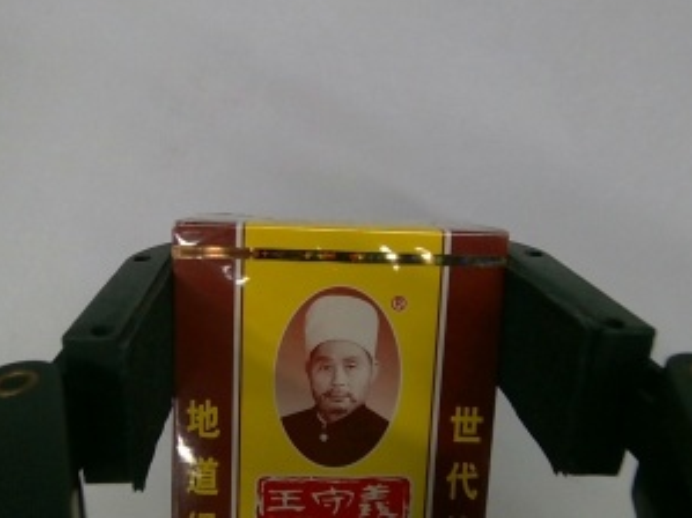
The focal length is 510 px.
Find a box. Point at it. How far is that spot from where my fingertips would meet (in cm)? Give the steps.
Where the fingertips would meet: pixel (330, 269), depth ≈ 11.2 cm
Box: pixel (336, 315), depth ≈ 8.6 cm
Ahead = object depth - fingertip depth = 8.6 - 11.2 = -2.6 cm
Right of the fingertips ≈ -0.1 cm
Down from the fingertips ≈ 0.6 cm
Total distance = √(ahead² + right² + down²) = √((-2.6)² + (-0.1)² + 0.6²) = 2.7 cm
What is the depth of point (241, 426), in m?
0.09
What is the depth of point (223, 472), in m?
0.09
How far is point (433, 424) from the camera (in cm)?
8.8
